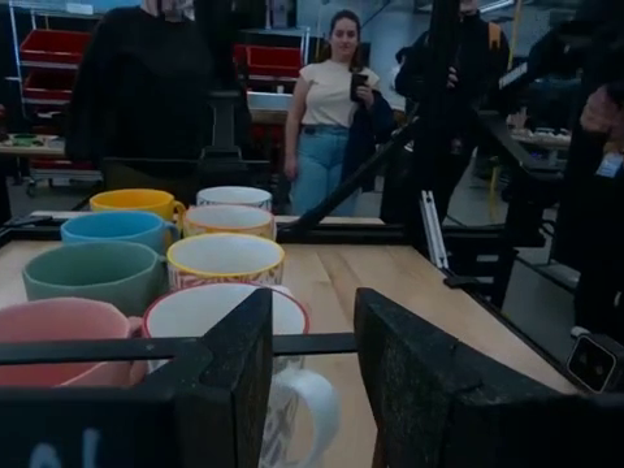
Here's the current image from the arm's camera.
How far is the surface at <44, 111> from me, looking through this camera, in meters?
3.315 m.
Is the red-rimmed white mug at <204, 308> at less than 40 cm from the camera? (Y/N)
Y.
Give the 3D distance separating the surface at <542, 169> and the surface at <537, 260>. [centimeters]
284.4 cm.
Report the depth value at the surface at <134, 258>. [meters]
0.328 m.
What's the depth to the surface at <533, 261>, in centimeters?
332.1 cm.
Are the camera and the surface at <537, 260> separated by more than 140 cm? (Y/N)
Y.
